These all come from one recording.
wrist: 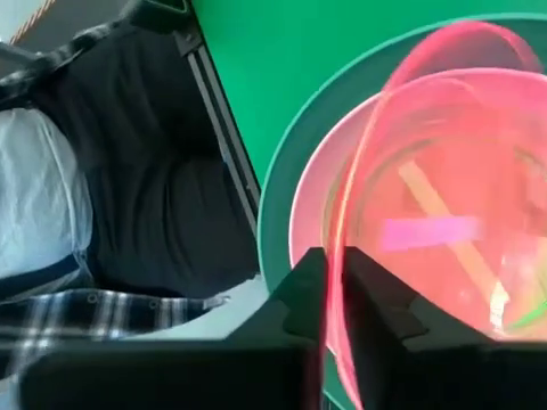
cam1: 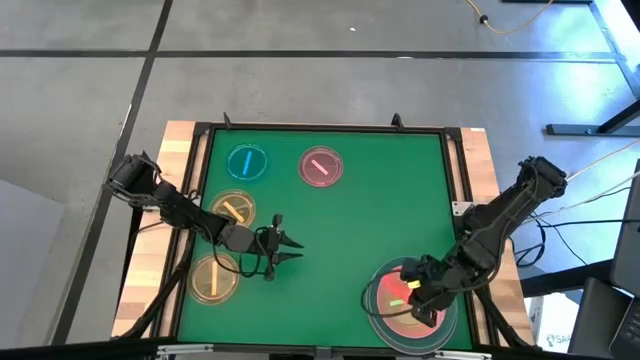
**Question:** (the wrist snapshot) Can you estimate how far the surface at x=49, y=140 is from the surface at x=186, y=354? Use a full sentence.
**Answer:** The surface at x=49, y=140 lies at a distance from the surface at x=186, y=354 of about 0.560 m.

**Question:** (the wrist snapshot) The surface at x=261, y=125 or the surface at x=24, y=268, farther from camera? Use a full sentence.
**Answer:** When the surface at x=261, y=125 and the surface at x=24, y=268 are compared by camera distance, the farther is the surface at x=24, y=268.

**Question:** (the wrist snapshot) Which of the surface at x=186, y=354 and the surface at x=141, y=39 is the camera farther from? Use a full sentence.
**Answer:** When the surface at x=186, y=354 and the surface at x=141, y=39 are compared by camera distance, the farther is the surface at x=141, y=39.

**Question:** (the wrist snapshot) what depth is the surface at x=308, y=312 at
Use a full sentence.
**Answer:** Looking through the camera, the surface at x=308, y=312 is about 0.066 m away.

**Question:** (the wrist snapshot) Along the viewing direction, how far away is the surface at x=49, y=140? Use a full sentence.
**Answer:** The distance between the lens and the surface at x=49, y=140 is 0.506 m.

